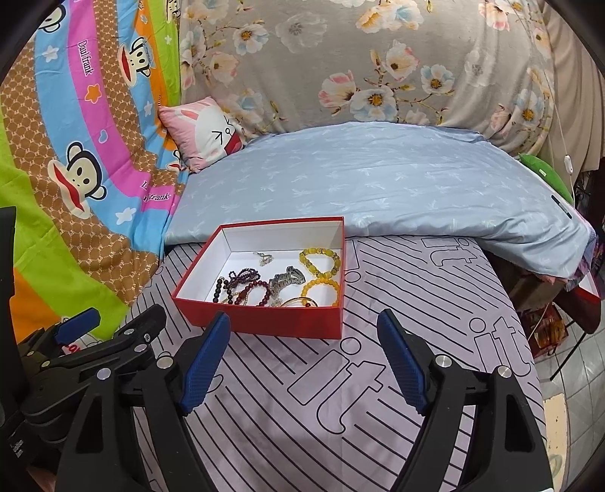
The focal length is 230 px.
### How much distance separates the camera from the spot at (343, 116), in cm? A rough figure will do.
The depth is 97 cm.

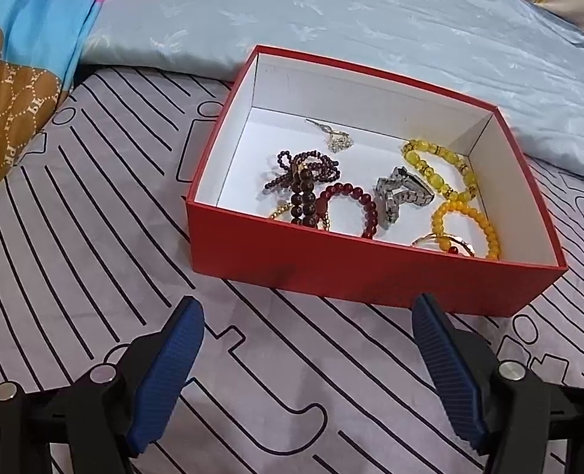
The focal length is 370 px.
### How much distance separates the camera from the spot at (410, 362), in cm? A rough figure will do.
The depth is 21 cm.

